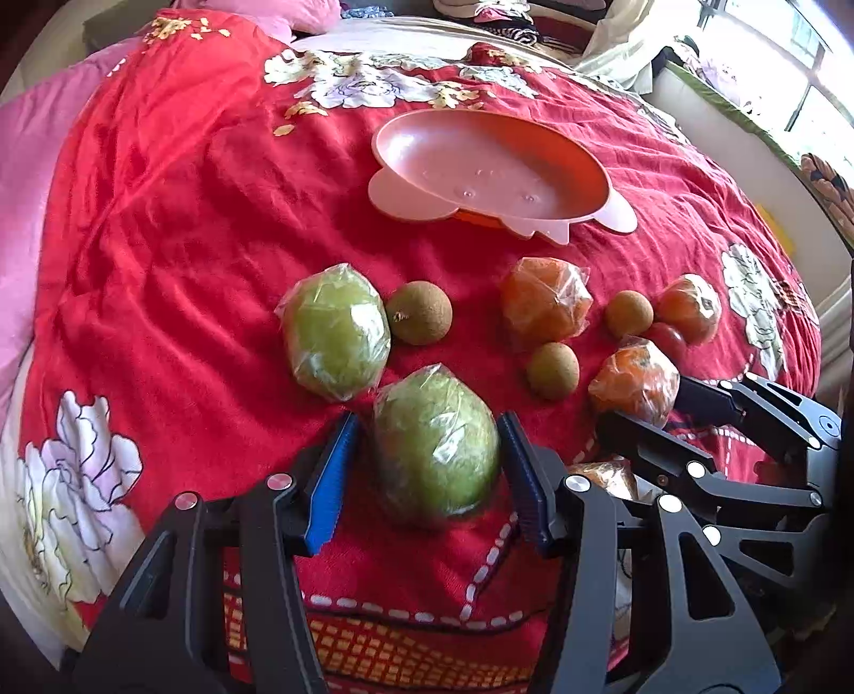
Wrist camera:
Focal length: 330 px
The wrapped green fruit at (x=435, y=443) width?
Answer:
A gripper closing on the wrapped green fruit at (x=435, y=443) needs an opening of about 4.0cm.
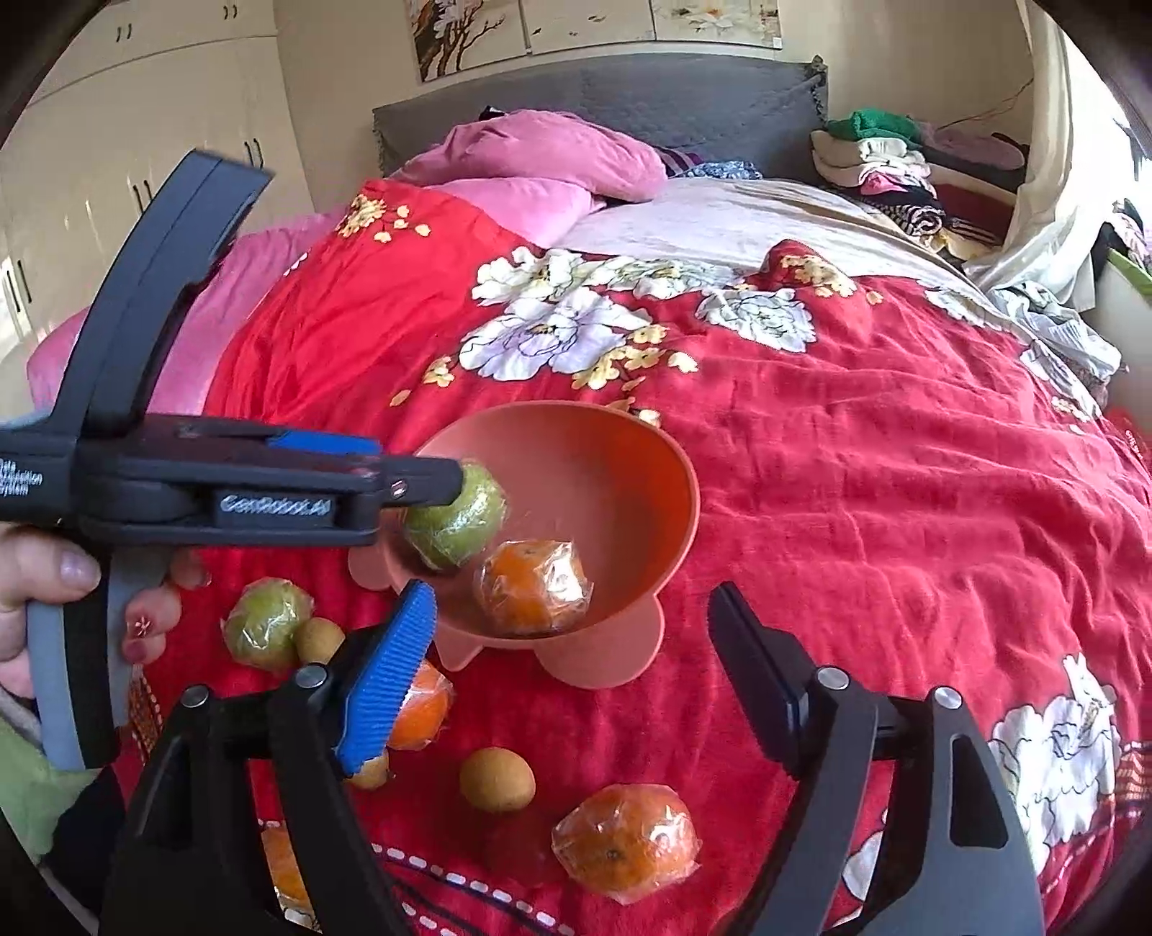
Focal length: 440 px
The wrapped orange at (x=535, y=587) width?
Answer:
A gripper closing on the wrapped orange at (x=535, y=587) needs an opening of about 4.4cm.
